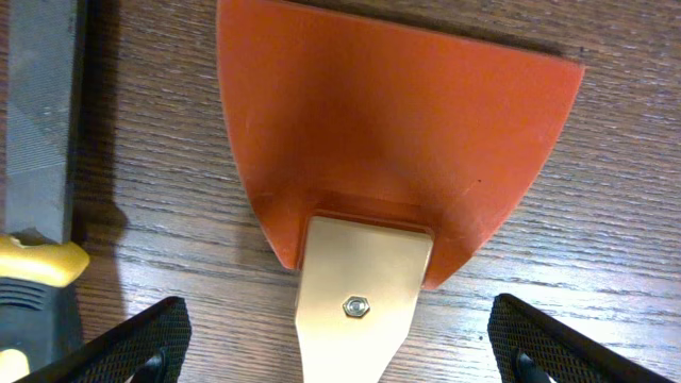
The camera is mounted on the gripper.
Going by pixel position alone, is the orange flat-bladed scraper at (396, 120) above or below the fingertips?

Above.

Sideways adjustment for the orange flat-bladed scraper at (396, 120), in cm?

Right: 1.6 centimetres.

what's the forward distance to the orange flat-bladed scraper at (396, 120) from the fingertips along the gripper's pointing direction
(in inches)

Around 0.9 inches.

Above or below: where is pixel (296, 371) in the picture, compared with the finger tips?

Below.

